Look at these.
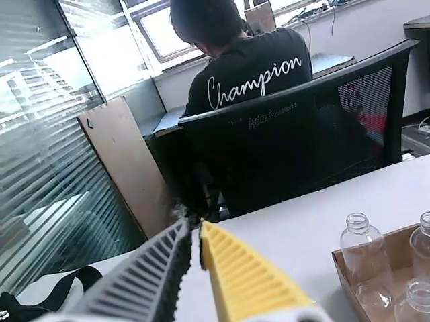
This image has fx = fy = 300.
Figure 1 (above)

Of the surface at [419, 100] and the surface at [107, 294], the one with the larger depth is the surface at [419, 100].
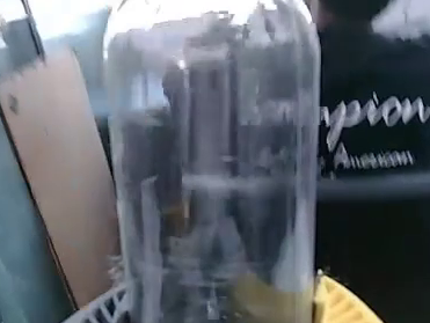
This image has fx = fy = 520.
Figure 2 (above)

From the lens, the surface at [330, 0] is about 0.6 meters away.
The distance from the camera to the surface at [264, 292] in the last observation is 0.1 meters.
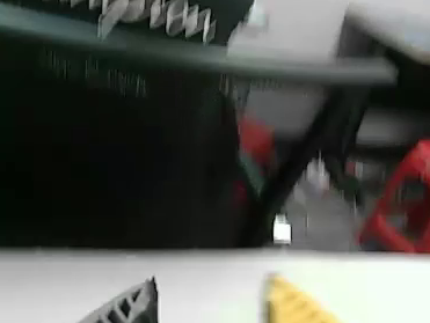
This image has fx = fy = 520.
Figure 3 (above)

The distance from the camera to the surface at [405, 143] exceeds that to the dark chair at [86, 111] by 1.9 meters.
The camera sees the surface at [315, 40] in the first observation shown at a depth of 2.1 meters.
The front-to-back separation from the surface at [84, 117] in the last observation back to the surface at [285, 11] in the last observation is 2.0 meters.
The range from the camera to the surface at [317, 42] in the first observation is 2.1 meters.
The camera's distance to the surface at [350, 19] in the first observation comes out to 2.1 meters.
